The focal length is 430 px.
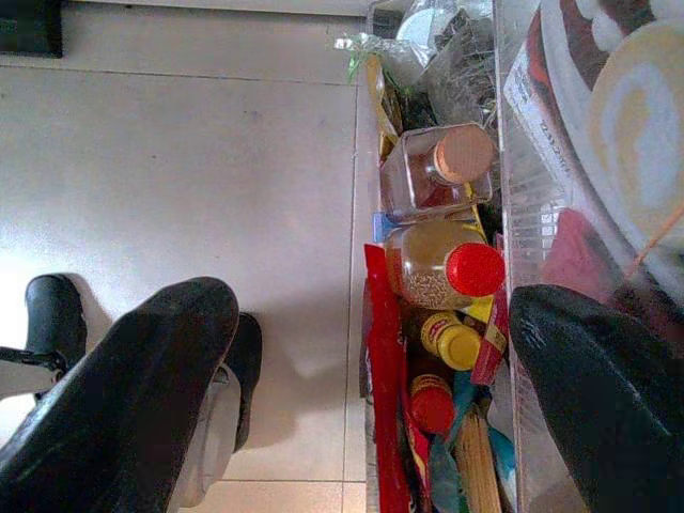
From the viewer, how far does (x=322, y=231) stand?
2.133ft

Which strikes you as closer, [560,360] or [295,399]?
[560,360]

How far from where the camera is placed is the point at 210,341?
0.289 feet

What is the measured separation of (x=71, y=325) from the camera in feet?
1.987

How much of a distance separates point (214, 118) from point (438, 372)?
47.3 centimetres

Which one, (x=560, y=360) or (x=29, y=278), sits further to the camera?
(x=29, y=278)

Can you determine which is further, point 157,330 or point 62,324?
point 62,324

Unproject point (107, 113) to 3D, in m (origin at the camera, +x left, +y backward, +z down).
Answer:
(0.336, -0.613, -0.201)

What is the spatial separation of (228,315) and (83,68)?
2.206 feet

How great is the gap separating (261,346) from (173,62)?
0.434 m

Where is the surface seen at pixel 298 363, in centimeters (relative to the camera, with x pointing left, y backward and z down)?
(6.4, -64.9, 16.6)

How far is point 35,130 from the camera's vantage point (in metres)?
0.609

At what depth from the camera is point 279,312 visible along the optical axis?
0.648 metres

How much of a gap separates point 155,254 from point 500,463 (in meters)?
0.517

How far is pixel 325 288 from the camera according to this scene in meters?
0.653

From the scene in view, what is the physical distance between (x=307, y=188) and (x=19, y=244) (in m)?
0.422

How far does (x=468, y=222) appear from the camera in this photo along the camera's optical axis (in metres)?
0.380

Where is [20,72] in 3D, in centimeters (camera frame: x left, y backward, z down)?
(45.2, -60.4, -25.7)

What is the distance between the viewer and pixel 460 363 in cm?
34.0

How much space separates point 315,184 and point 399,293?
316 mm

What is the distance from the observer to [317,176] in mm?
645
